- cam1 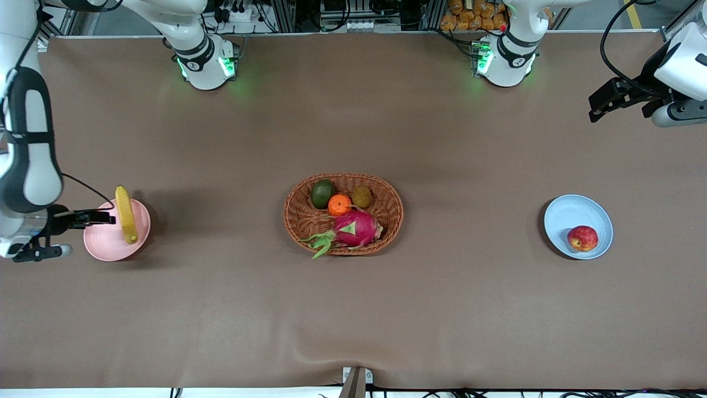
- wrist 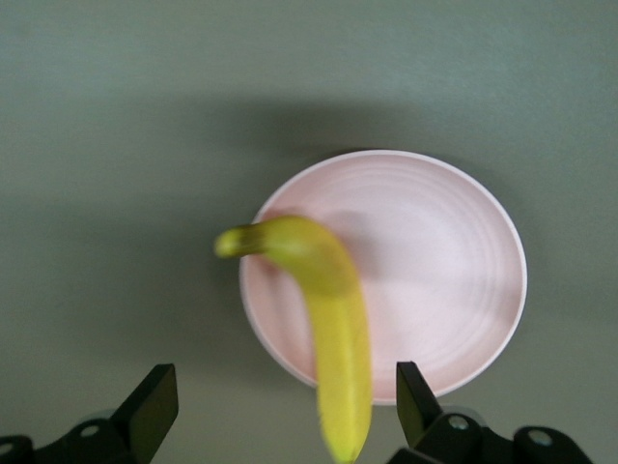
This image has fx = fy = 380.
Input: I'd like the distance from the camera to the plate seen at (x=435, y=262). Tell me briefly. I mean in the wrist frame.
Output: About 277mm.
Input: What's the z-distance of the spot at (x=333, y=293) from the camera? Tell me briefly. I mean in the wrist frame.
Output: 256mm.
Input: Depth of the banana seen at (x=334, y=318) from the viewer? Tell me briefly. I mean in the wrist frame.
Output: Around 260mm.
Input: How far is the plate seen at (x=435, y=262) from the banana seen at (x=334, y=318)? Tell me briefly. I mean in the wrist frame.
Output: Roughly 86mm.
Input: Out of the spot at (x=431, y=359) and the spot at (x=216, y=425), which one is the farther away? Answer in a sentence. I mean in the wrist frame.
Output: The spot at (x=216, y=425) is further away.
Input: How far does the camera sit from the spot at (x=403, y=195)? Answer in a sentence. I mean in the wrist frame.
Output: I'd estimate 265mm.
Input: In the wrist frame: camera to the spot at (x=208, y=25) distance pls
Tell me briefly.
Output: Estimated at 254mm.
